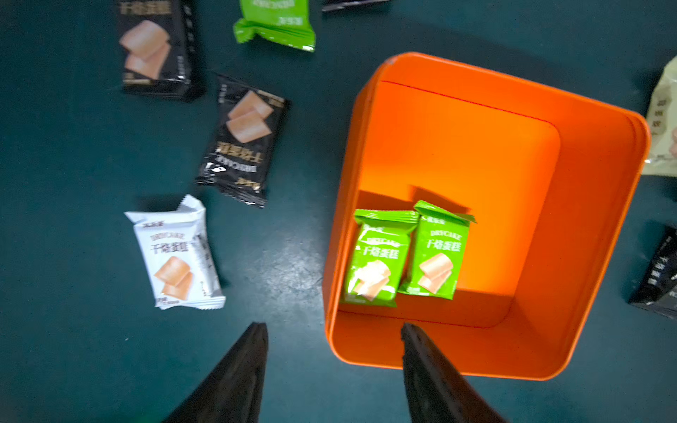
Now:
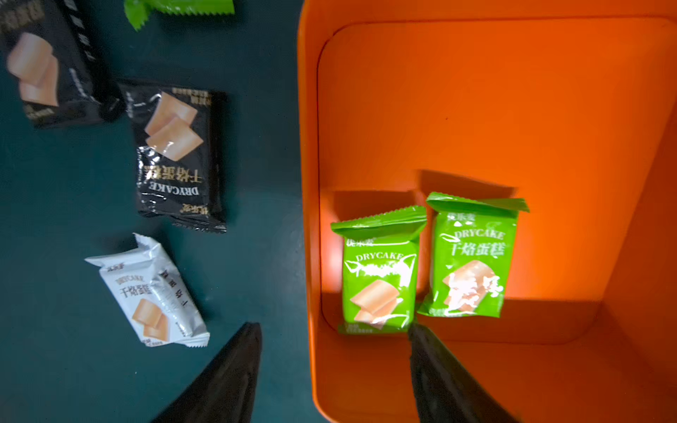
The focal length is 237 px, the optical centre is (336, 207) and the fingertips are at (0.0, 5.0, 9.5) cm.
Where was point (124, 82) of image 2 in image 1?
[221, 77]
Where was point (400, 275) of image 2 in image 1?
[393, 259]
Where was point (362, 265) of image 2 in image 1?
[370, 246]
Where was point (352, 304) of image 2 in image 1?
[355, 277]
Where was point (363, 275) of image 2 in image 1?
[369, 255]
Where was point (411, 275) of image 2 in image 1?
[401, 259]
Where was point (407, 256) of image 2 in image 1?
[401, 245]
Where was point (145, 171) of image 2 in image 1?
[217, 145]
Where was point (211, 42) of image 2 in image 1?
[288, 65]
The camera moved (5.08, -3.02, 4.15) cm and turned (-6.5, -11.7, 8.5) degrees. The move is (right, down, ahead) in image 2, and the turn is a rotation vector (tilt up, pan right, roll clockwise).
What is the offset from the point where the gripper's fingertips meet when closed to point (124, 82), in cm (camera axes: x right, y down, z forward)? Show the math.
Match in image 1: (221, 77)
Lens distortion: small
With the camera's turn undone = (221, 77) rotated by (6.5, 11.7, -8.5) degrees = (252, 68)
Parallax in x = 252 - 124 = 128 px
Pixels from centre = 252 - 336 = -84 px
Depth = (focal length × move right - pixels from centre × move ahead) / parallax = (237 × 5.08 - (-84) × 4.15) / 128 = (1203.96 - (-348.6)) / 128 = 1552.56 / 128 = 12.1 cm
Right of the camera ≈ -10.8 cm
Down from the camera ≈ -6.0 cm
Offset = (right, down, depth) - fingertips = (-10.8, -6.0, 12.1) - (0.0, 5.0, 9.5) = (-10.8, -11.0, 2.6) cm
Is that point where the fingertips would close? no
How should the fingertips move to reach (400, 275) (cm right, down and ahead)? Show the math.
Match in image 1: (393, 259)
Lens distortion: small
With the camera's turn undone = (393, 259) rotated by (6.5, 11.7, -8.5) degrees = (452, 221)
Parallax in y = 221 - 275 = -54 px
Pixels from centre = 221 - 207 = 14 px
Depth = (focal length × move down - pixels from centre × move ahead) / parallax = (237 × (-3.02) - 14 × 4.15) / (-54) = (-715.74 - 58.1) / (-54) = -773.84 / (-54) = 14.3 cm
Right of the camera ≈ 3.9 cm
Down from the camera ≈ 3.8 cm
Offset = (right, down, depth) - fingertips = (3.9, 3.8, 14.3) - (0.0, 5.0, 9.5) = (3.9, -1.2, 4.8) cm
Is that point where the fingertips would close? no
